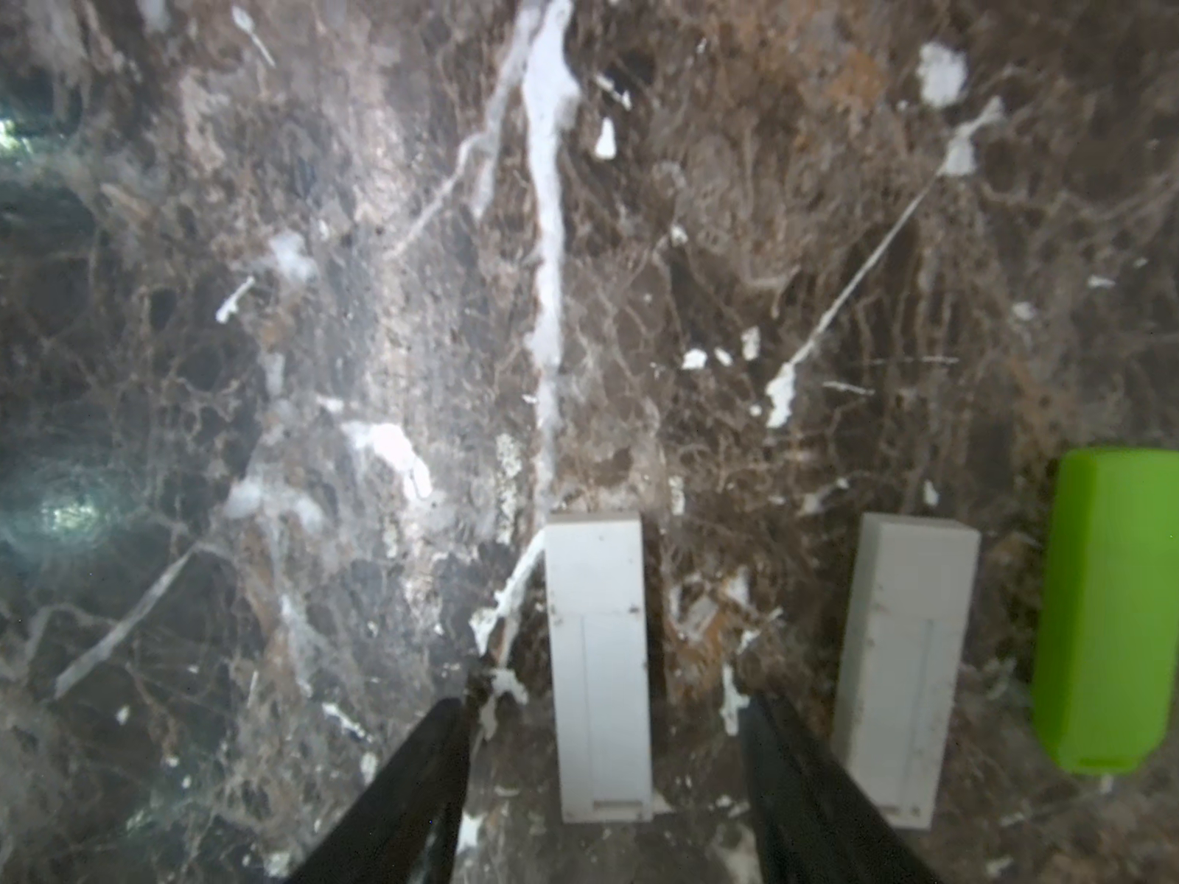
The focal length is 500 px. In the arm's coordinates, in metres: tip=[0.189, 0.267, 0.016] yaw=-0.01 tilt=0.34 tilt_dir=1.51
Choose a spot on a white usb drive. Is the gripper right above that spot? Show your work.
White usb drive: pixel (597, 658)
Going straight down, the gripper lands at: (613, 719)
Gap right in the image ≈ -0.003 m
Gap up in the image ≈ 0.012 m
Image right, in the arm's axes = (cos(yaw), sin(yaw)) = (cos(-0.01), sin(-0.01)) = (1.000, -0.010)
Image up, in the arm's axes = (-sin(yaw), cos(yaw)) = (0.010, 1.000)
Move = gap right × image right + gap up × image up = -0.003 × (1.000, -0.010) + 0.012 × (0.010, 1.000) = (-0.003, 0.012) m
Goal = tip + move = (0.189, 0.267) + (-0.003, 0.012) = (0.186, 0.279) m
Length of the move = √((-0.003)² + 0.012²) = 0.012 m
Lined up (within 0.02 m)? 0.012 < 0.02, so yes
